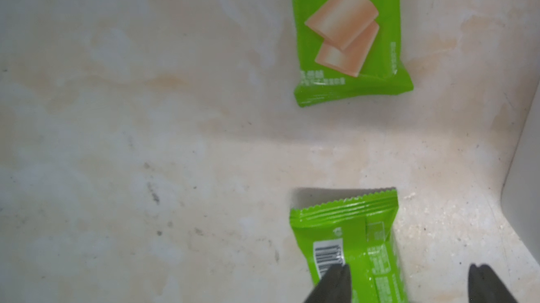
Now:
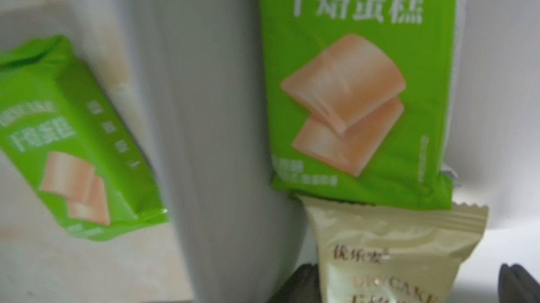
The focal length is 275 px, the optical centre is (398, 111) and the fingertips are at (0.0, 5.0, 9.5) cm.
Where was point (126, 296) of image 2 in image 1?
[281, 179]
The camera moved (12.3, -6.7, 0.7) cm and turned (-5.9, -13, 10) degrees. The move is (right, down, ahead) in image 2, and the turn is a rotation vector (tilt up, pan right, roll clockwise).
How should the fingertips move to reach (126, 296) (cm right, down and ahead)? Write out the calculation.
In image 1: (281, 179)
Lens distortion: small
Without the rotation = (281, 179) rotated by (5.9, 13, -10) degrees = (361, 159)
Parallax in x = 361 - 126 = 235 px
Pixels from centre = 361 - 398 = -37 px
Depth = (focal length * move right - pixels from centre * move ahead) / parallax = (275 * 12.3 - (-37) * 0.7) / 235 = (3382.5 - (-25.9)) / 235 = 3408.4 / 235 = 14.5 cm
Right of the camera: about -14.4 cm
Down from the camera: about 9.1 cm
Offset = (right, down, depth) - fingertips = (-14.4, 9.1, 14.5) - (0.0, 5.0, 9.5) = (-14.4, 4.1, 5.0) cm
Would the fingertips close on that exact spot? no
